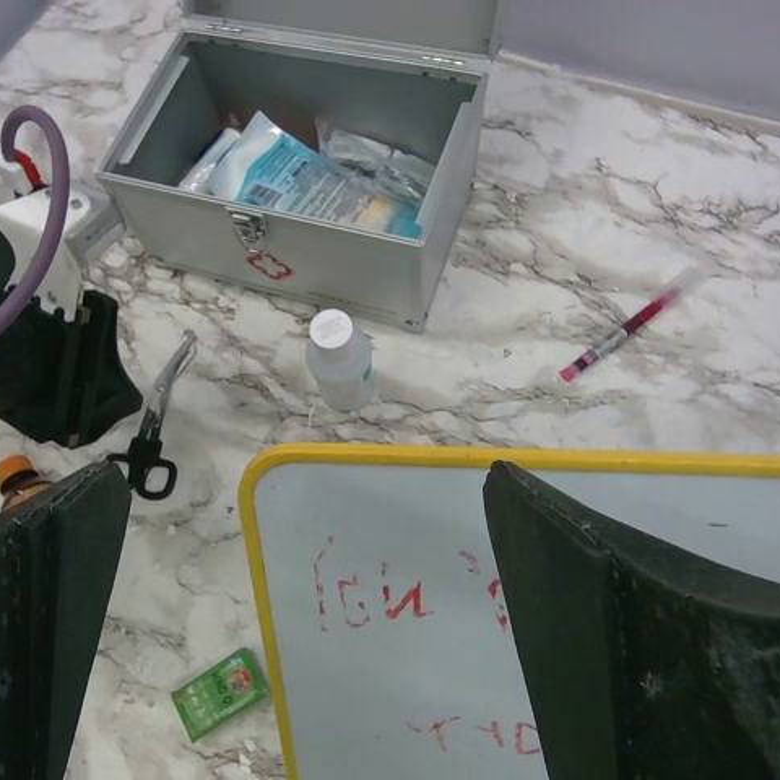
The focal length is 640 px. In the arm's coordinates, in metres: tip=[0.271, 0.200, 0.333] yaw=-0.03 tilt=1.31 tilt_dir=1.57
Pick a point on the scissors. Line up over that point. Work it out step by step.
Scissors: at (143, 459)
Spot straight below the gripper: (352, 567)
Offset right in the picture ~ -0.181 m
Offset up in the picture ~ 0.122 m
Picture right, in the arm's axes = (cos(yaw), sin(yaw)) = (cos(-0.03), sin(-0.03)) = (1.000, -0.030)
Picture up, in the arm's axes = (-sin(yaw), cos(yaw)) = (0.030, 1.000)
Move = offset right * picture right + offset up * picture up = -0.181 * (1.000, -0.030) + 0.122 * (0.030, 1.000) = (-0.177, 0.127) m
New position = tip + move = (0.271, 0.200) + (-0.177, 0.127) = (0.094, 0.327) m
Length of the move = sqrt((-0.177)**2 + 0.127**2) = 0.218 m
Lined up to begin with (within 0.02 m)? 0.218 >= 0.02, so no
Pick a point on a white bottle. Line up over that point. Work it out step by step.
White bottle: at (338, 348)
Spot straight below the gripper: (352, 567)
Offset right in the picture ~ -0.015 m
Offset up in the picture ~ 0.155 m
Picture right, in the arm's axes = (cos(yaw), sin(yaw)) = (cos(-0.03), sin(-0.03)) = (1.000, -0.030)
Picture up, in the arm's axes = (-sin(yaw), cos(yaw)) = (0.030, 1.000)
Move = offset right * picture right + offset up * picture up = -0.015 * (1.000, -0.030) + 0.155 * (0.030, 1.000) = (-0.010, 0.155) m
New position = tip + move = (0.271, 0.200) + (-0.010, 0.155) = (0.261, 0.355) m
Length of the move = sqrt((-0.010)**2 + 0.155**2) = 0.155 m
Lined up to begin with (within 0.02 m)? 0.155 >= 0.02, so no
